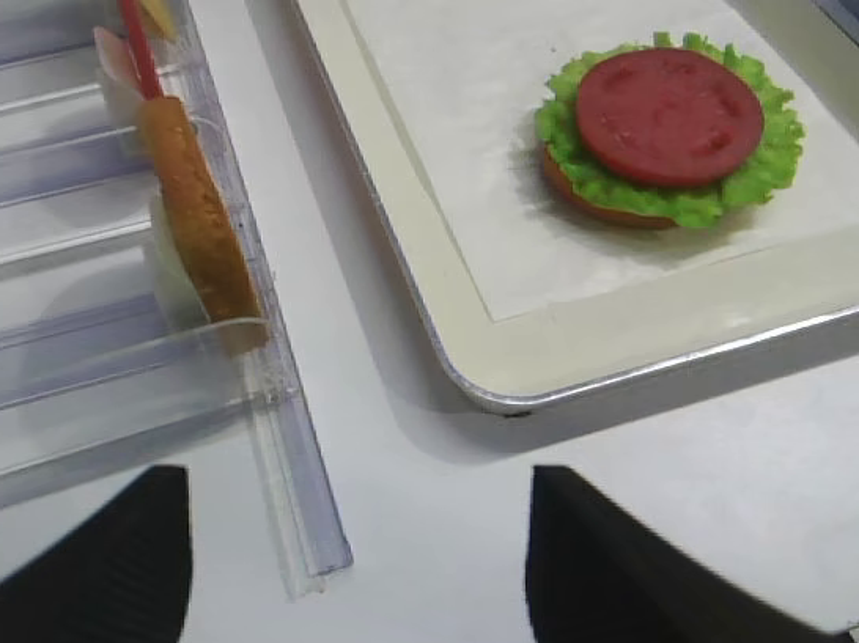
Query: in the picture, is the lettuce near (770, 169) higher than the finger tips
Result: Yes.
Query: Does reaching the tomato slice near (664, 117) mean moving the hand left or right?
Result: From what I can see, right.
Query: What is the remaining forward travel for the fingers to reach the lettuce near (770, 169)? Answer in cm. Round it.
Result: About 24 cm.
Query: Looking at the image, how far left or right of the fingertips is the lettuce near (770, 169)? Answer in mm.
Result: I'd say 181 mm to the right.
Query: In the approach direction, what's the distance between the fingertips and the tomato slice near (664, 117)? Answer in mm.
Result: Around 256 mm forward.
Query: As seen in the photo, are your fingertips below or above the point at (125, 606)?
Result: The fingertips appear above the point at (125, 606) in the photo.
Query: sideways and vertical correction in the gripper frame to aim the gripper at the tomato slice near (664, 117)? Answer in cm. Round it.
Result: You'd move 14 cm to the right and 4 cm up.
